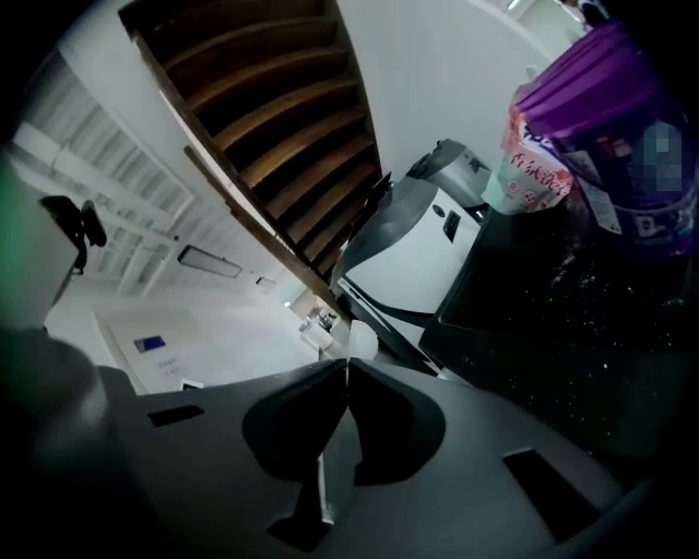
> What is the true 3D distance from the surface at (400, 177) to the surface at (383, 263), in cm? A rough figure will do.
150 cm
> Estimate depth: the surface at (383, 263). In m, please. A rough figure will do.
0.48 m
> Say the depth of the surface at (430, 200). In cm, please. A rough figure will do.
49 cm
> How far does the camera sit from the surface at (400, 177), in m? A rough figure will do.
1.51 m
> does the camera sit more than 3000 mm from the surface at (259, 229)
nope
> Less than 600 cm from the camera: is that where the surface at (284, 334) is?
yep
